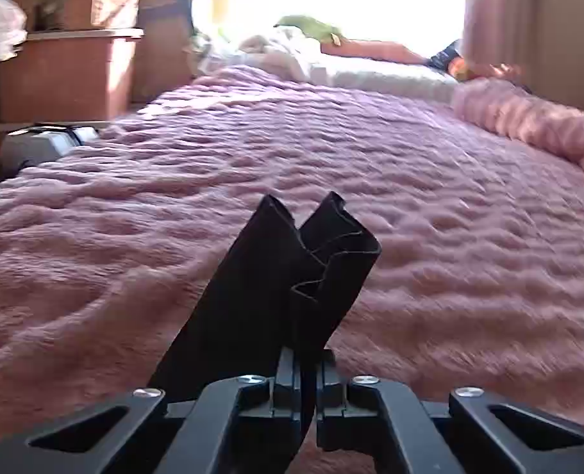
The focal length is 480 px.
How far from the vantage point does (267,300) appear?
16.5 cm

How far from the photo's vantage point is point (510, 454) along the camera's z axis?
66 mm

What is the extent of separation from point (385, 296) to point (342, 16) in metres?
2.298

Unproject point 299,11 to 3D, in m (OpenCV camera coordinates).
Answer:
(0.033, -1.197, 2.328)

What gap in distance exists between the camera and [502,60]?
6.825 ft

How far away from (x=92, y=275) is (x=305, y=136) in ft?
2.486

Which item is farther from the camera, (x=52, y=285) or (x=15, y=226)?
(x=15, y=226)

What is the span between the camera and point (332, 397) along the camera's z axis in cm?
11.0

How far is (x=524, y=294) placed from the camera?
1.541 feet

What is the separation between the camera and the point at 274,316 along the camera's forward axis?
16.3 centimetres

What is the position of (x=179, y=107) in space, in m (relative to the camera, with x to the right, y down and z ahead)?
(-0.350, -0.401, 1.414)

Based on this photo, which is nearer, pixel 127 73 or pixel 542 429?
pixel 542 429

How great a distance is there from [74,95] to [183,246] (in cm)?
153.5

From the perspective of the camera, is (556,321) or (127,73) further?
(127,73)

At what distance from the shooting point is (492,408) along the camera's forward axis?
8.6cm

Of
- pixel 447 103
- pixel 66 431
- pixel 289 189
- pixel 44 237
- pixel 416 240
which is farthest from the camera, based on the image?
pixel 447 103

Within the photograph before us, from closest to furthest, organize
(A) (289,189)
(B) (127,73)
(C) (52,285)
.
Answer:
(C) (52,285), (A) (289,189), (B) (127,73)

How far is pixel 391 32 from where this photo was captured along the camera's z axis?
2.418 m

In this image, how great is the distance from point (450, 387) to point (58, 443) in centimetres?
34.6

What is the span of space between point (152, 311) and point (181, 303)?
27 millimetres

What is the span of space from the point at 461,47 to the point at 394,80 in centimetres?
43.0

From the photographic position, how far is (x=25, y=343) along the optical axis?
33.9cm

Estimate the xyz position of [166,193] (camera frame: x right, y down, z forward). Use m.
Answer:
(-0.174, -0.060, 0.645)
